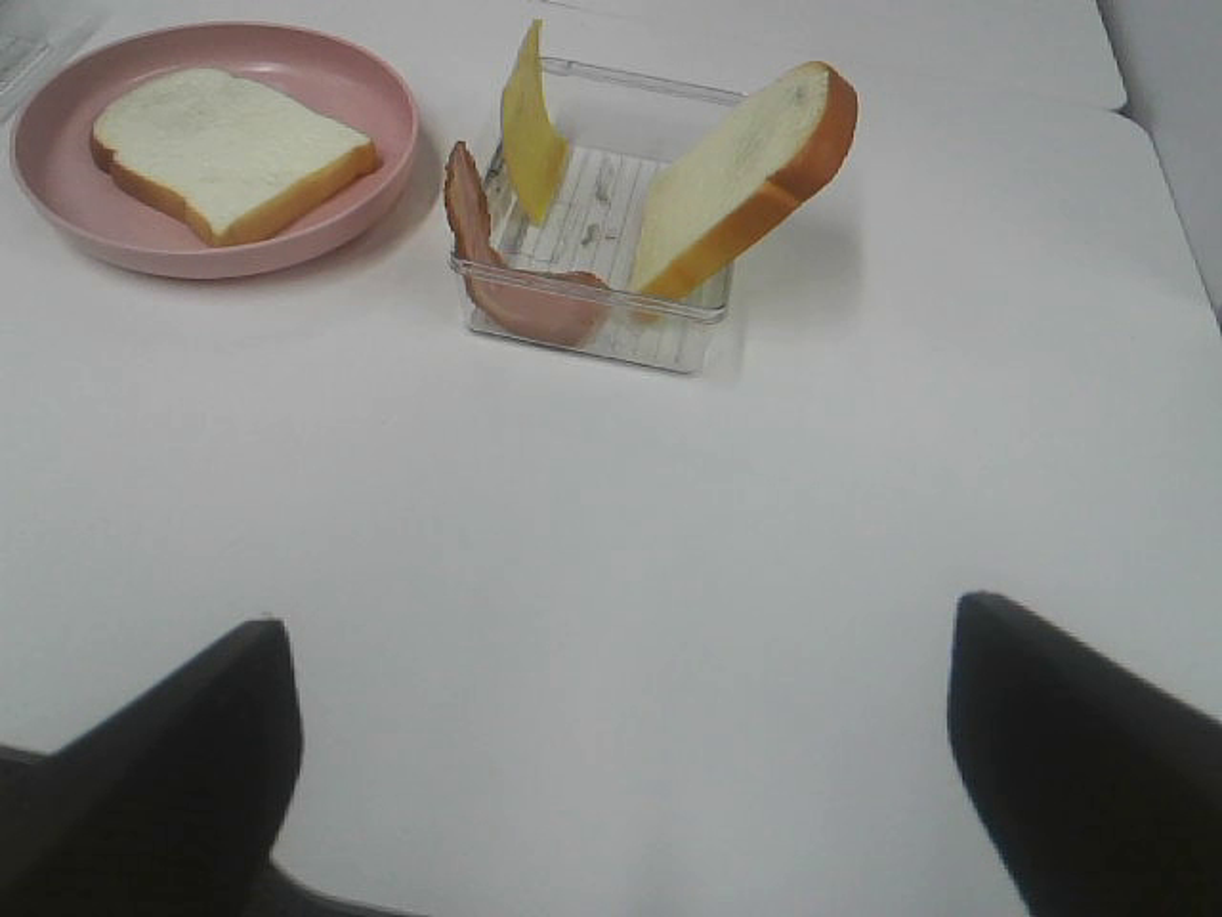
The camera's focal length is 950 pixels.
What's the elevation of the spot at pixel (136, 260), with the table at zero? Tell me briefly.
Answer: It's 0.8 inches up.
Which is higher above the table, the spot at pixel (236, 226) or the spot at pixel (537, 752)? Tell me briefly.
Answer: It's the spot at pixel (236, 226).
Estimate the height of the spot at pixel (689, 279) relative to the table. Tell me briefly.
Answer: Its height is 1.5 inches.
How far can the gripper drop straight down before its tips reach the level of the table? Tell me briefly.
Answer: The tips are 9.2 inches up.
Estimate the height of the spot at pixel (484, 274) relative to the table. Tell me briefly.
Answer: Its height is 1.6 inches.
